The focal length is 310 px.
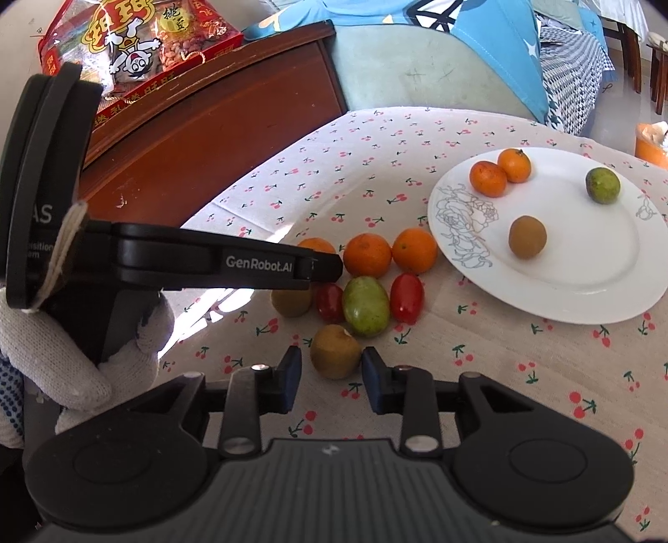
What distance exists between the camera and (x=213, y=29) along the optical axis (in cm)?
40.7

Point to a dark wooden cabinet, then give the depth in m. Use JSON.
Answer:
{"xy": [208, 138], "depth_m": 0.353}

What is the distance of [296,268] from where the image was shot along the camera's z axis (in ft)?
0.437

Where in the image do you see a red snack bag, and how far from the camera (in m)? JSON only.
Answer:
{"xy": [137, 46], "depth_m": 0.346}

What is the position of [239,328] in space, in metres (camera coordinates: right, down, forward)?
(-0.065, 0.035, 0.218)

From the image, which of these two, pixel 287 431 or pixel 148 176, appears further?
pixel 148 176

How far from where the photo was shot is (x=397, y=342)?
0.173m

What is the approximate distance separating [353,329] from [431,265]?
0.215 ft

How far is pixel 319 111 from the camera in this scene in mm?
447

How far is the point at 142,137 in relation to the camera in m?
0.295

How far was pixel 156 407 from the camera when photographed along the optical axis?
2.76 inches

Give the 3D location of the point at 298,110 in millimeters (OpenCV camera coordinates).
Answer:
(-47, -260, 422)

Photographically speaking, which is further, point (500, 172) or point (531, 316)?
point (500, 172)

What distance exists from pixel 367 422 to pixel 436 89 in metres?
0.409

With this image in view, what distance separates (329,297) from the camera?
0.630ft

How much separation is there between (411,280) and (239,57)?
35.8 centimetres

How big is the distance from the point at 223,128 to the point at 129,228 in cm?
34.3

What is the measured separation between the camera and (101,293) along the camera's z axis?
10.3cm

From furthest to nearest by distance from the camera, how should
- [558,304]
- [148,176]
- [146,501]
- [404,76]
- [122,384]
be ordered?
[404,76], [148,176], [558,304], [122,384], [146,501]

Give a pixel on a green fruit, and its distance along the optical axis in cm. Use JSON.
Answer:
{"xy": [366, 306], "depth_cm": 17.0}
